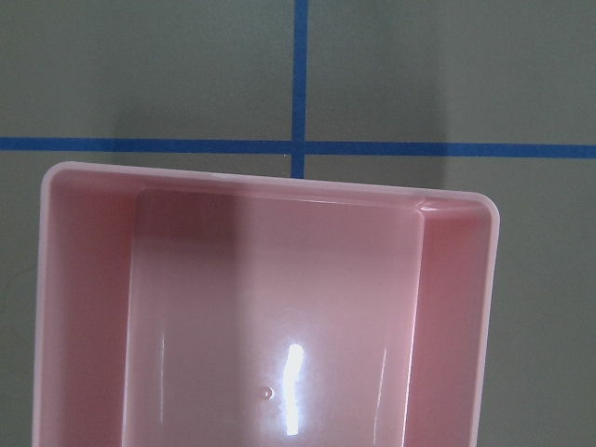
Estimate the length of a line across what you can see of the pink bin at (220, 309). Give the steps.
Real size ≈ 24.5 cm
Opposite edges: (38, 303), (487, 321)
Size in pixels = sqrt((487 - 38)^2 + (321 - 303)^2) = 449 px
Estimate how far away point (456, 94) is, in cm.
32.3
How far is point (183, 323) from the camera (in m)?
0.332
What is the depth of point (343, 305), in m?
0.330
